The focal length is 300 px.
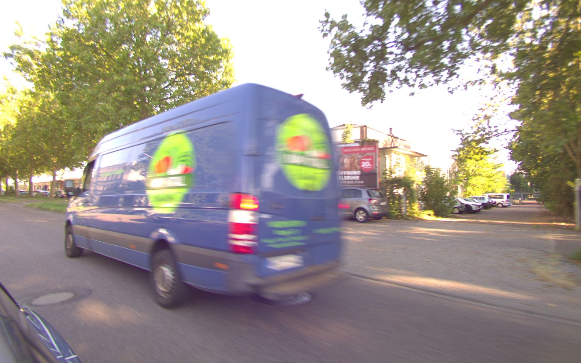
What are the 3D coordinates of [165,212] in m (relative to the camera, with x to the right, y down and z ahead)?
(-1.48, 0.38, 3.69)

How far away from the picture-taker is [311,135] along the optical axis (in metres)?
2.44

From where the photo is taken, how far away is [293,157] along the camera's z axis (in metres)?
2.48

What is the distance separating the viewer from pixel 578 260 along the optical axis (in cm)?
701

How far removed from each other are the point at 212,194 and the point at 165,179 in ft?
3.35

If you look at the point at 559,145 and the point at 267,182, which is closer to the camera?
the point at 267,182

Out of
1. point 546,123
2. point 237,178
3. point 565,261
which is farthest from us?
point 546,123

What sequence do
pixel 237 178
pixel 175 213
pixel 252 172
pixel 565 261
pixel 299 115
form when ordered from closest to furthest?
pixel 299 115 < pixel 252 172 < pixel 237 178 < pixel 175 213 < pixel 565 261

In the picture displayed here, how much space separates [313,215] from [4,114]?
160ft

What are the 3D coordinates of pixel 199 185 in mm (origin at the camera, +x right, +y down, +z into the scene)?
(-949, 55, 3326)

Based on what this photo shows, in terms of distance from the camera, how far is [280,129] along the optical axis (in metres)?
2.69

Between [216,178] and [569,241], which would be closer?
[216,178]

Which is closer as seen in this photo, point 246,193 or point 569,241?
point 246,193

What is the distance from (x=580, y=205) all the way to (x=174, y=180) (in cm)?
1522

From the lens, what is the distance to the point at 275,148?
2.69 metres

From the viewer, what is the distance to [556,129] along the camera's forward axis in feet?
31.5

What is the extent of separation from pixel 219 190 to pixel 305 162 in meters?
1.11

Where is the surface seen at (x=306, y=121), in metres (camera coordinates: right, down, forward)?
(0.17, -0.48, 2.53)

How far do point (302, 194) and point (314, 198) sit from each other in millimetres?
103

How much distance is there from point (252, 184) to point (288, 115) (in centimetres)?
69

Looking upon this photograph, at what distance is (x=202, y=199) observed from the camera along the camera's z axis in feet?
10.7

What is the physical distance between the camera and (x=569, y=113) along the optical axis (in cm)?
925

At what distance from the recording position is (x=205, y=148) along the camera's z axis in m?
3.38
